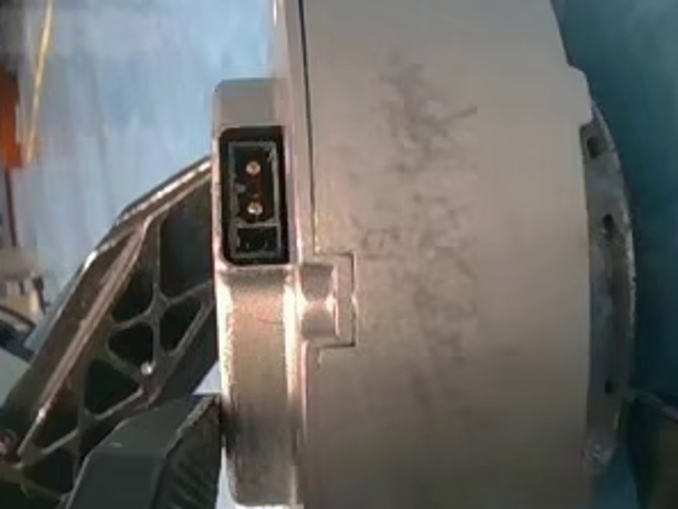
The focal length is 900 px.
camera to the small rectangular socket at 252,197 distance pls
Round it.
=> It's 10 cm away.
Who's farther from the camera here, the spot at pixel 332,411 or the spot at pixel 154,382?
=> The spot at pixel 154,382.
camera to the spot at pixel 676,85 distance pls
Round it.
=> It's 10 cm away.
Estimate the distance that separates the small rectangular socket at 252,197 and the spot at pixel 514,423. Round it.
=> Straight line: 4 cm.
Under 4 cm from the camera, the spot at pixel 106,450? Write 1 for yes and 0 for no.
=> 0
Has the spot at pixel 375,466 got more than 4 cm of space between it and the camera? Write 1 for yes and 0 for no.
=> 1
Estimate the distance that separates the spot at pixel 676,85 and the spot at pixel 375,466. Round it.
=> Just about 6 cm.
Check whether the distance from the camera to the spot at pixel 386,149 exceeds 4 cm. Write 1 for yes and 0 for no.
=> 1
